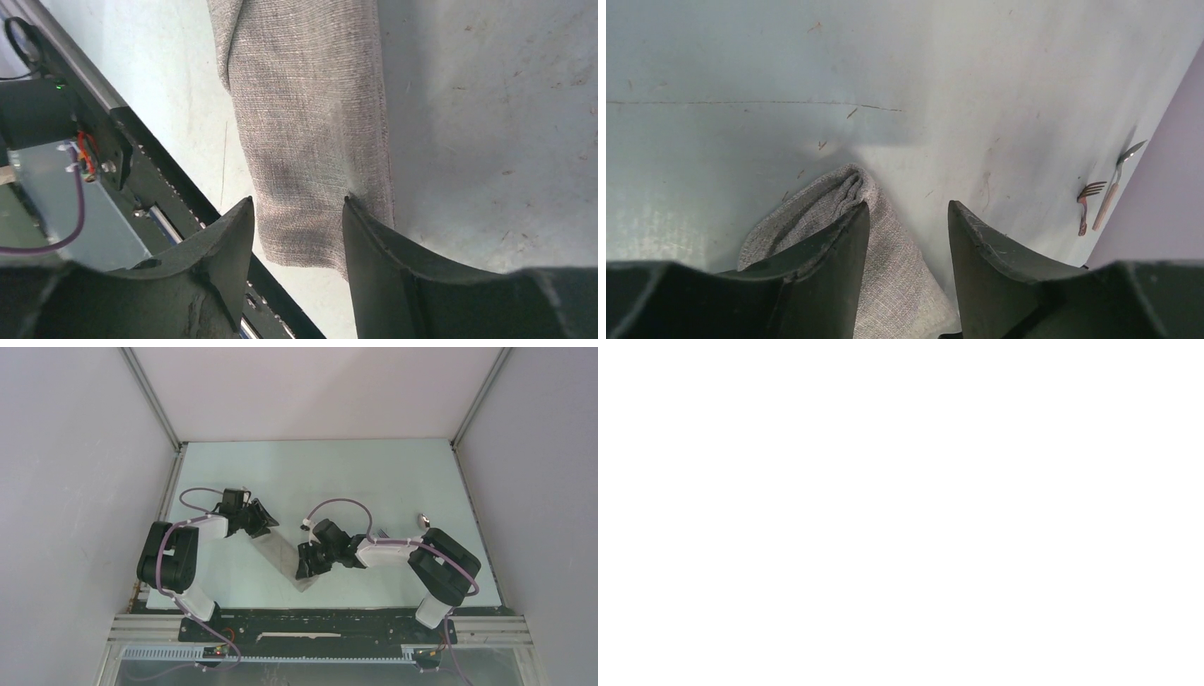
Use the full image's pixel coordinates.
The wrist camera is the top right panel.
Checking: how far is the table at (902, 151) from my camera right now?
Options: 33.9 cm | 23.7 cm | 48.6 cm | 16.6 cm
16.6 cm
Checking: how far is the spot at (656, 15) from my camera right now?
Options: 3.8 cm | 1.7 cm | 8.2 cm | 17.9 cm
8.2 cm
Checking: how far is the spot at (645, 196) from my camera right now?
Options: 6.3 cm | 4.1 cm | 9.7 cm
9.7 cm
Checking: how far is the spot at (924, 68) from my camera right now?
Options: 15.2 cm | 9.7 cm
15.2 cm
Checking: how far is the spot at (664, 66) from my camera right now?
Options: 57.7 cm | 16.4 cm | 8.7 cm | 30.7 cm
8.7 cm
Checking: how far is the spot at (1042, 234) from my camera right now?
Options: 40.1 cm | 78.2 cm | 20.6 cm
40.1 cm
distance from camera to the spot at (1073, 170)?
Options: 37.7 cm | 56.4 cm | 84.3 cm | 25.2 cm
37.7 cm
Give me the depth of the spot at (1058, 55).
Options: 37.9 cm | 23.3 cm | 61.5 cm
23.3 cm
